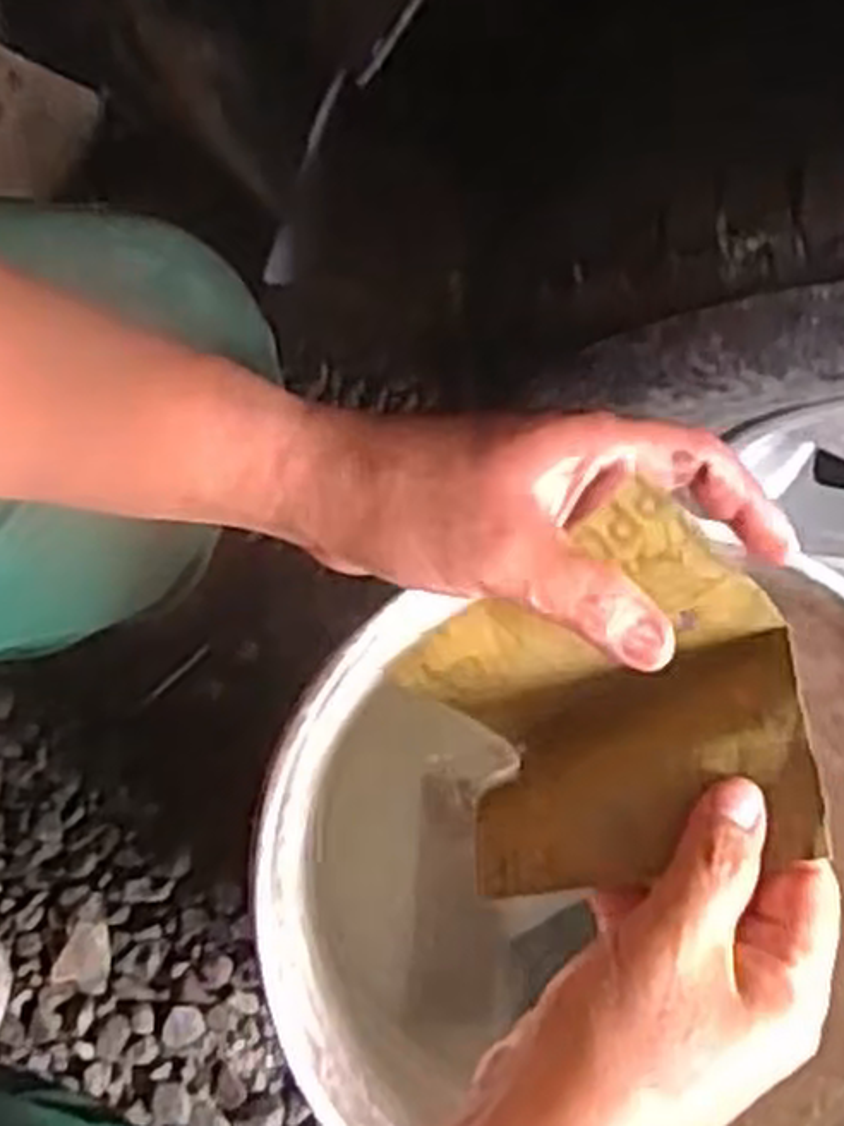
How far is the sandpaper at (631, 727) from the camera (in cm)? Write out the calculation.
Edges: (625, 480), (781, 869)
True size: about 13.5 cm
Size in the image = sqrt((781 - 625)^2 + (869 - 480)^2) = 419 px
Focal length: about 1310 px
Depth = focal length * true size / size in the image = 1310 * 13.5 / 419 = 42.2 cm
